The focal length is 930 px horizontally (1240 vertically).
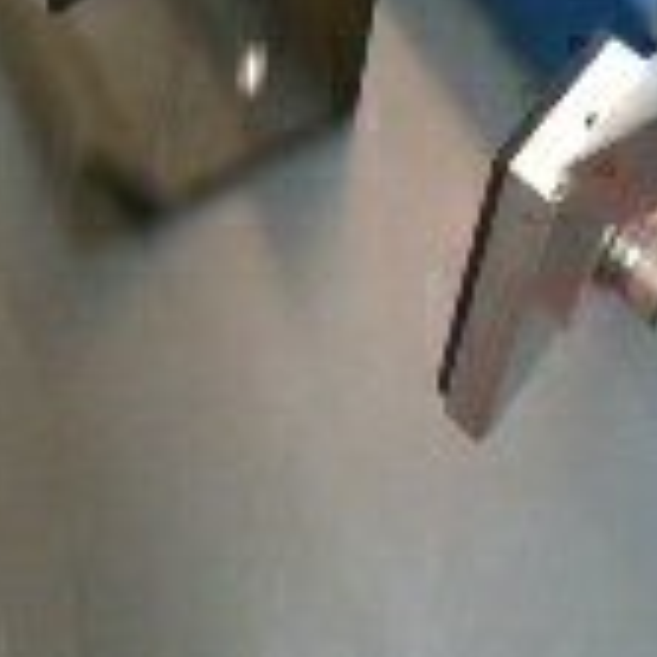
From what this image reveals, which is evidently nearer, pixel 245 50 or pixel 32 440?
pixel 32 440

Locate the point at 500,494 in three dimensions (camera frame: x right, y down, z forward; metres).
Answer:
(0.049, 0.036, 0.277)

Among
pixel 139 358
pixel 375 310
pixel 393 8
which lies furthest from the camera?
pixel 393 8

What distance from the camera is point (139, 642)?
0.792 feet

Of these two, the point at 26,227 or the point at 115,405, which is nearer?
the point at 115,405

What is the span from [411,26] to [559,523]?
0.16 m

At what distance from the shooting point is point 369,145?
33.1cm

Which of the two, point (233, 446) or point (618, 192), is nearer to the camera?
point (618, 192)

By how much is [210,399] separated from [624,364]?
13.2 centimetres

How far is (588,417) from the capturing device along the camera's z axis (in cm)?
29.4

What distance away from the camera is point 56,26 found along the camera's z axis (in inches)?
12.07

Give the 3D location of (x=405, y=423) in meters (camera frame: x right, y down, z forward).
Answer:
(0.022, 0.021, 0.283)

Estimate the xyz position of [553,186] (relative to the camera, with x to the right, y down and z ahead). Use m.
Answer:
(0.027, -0.013, 0.115)

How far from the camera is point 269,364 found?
28.5 centimetres

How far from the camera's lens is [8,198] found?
0.30 metres

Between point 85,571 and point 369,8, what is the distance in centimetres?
16.1

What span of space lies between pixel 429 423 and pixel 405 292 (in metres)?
0.04

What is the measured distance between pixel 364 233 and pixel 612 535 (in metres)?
0.10

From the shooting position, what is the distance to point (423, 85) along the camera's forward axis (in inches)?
13.69

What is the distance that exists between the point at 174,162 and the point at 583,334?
0.14m

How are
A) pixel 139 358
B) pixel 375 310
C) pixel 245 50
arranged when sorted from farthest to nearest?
pixel 245 50 → pixel 375 310 → pixel 139 358

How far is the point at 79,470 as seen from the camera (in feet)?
0.85

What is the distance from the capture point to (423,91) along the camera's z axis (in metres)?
0.35
